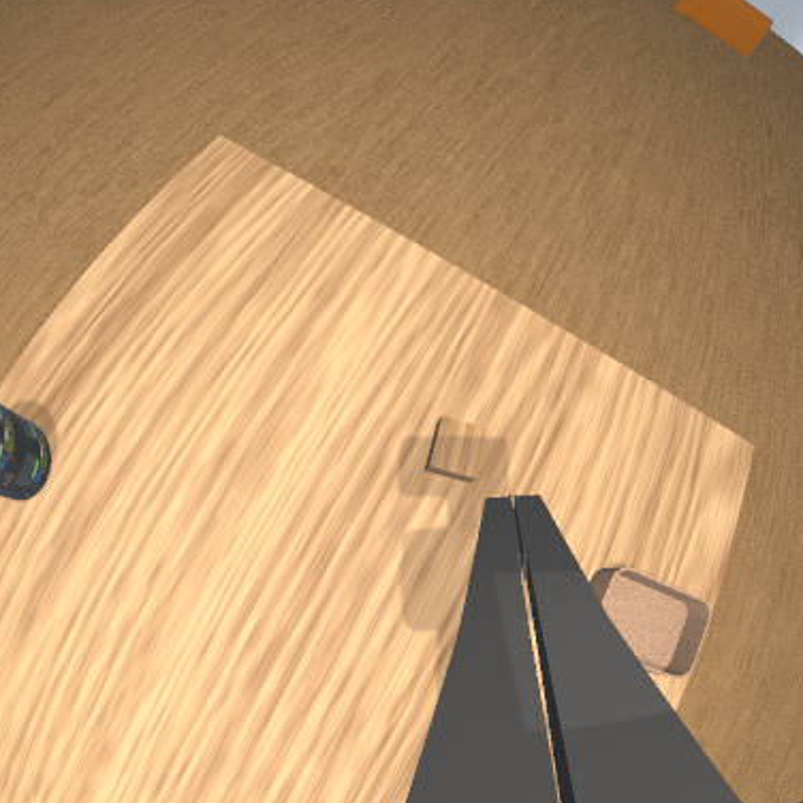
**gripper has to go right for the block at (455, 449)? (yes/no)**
no

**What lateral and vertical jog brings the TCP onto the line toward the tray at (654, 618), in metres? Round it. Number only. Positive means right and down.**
[0.17, 0.30]

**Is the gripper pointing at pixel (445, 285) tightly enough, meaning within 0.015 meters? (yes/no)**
no

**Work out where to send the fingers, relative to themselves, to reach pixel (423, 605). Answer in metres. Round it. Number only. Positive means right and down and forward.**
[-0.05, 0.24, 0.20]

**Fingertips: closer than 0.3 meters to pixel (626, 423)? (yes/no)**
no

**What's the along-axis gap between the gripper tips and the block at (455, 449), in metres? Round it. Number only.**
0.27

